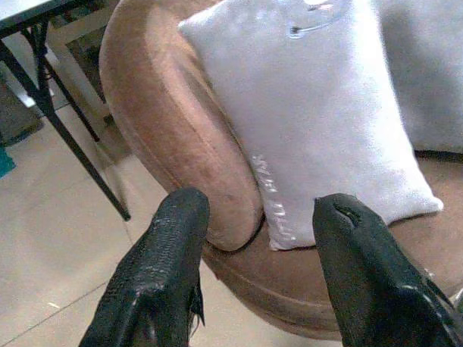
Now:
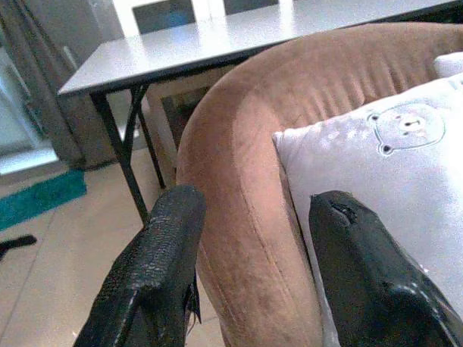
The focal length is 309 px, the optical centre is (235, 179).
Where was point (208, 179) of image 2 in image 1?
[133, 87]
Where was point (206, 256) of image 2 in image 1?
[149, 149]
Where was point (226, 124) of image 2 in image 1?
[138, 38]
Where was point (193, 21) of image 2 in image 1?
out of view
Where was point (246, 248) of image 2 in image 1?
[181, 134]
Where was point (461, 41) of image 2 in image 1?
out of view
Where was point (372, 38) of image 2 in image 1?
out of view
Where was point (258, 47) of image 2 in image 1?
out of view
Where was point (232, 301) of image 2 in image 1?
[180, 179]
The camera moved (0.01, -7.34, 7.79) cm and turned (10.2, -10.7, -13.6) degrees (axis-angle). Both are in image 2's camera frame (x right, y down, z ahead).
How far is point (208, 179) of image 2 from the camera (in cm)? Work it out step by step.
Match in image 1: (133, 87)
Lens distortion: small
Corrected for the turn = (133, 87) rotated by (-10.2, 10.7, 13.6) degrees = (212, 133)
Shift in y = 133 − 179 = -46 px
Pixels from centre = 133 − 179 = -46 px
Depth = (focal length × move down − pixels from centre × move ahead) ÷ shift = (309 × (-7.34) − (-46) × 7.79) ÷ (-46) = (-2268.06 − (-358.34)) ÷ (-46) = -1909.72 ÷ (-46) = 41.5 cm
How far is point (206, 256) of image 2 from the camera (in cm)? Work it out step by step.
Match in image 1: (149, 149)
Lens distortion: small
Corrected for the turn = (149, 149) rotated by (-10.2, 10.7, 13.6) degrees = (211, 192)
Shift in y = 192 − 256 = -64 px
Pixels from centre = 192 − 179 = 13 px
Depth = (focal length × move down − pixels from centre × move ahead) ÷ shift = (309 × (-7.34) − 13 × 7.79) ÷ (-64) = (-2268.06 − 101.27) ÷ (-64) = -2369.33 ÷ (-64) = 37.0 cm
